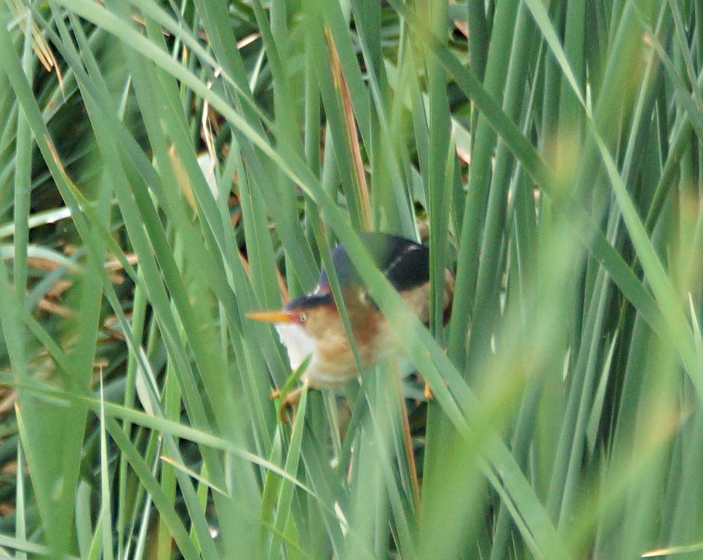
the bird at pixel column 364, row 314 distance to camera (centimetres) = 126
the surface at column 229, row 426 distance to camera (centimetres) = 89
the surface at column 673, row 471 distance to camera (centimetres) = 107
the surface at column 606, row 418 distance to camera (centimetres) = 118
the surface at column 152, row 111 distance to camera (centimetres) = 96
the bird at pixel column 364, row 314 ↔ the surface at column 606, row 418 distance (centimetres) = 24
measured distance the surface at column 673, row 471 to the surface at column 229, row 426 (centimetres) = 38
